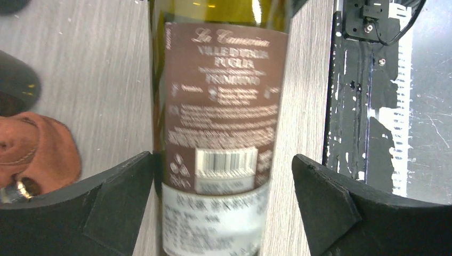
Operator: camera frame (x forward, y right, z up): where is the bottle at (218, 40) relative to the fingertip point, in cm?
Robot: (-5.7, 0.0, 5.4)
